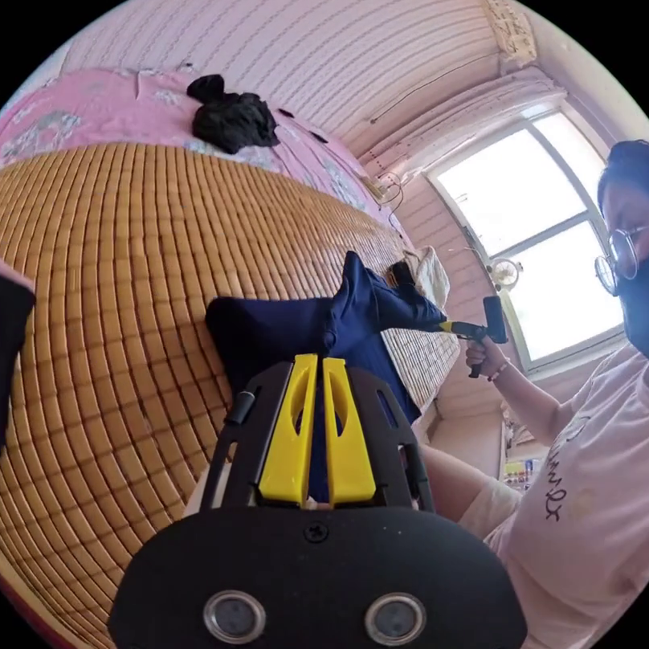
Query: Pick the farther one: the spot at (433,189) or the spot at (226,373).
Result: The spot at (433,189) sits farther back.
Query: the camera and the spot at (372,259) less than 200 cm apart?
Result: yes
Query: Using depth, how far is the spot at (372,259) from the spot at (415,193)? Report lengths in centimetres.
Result: About 148 cm apart.
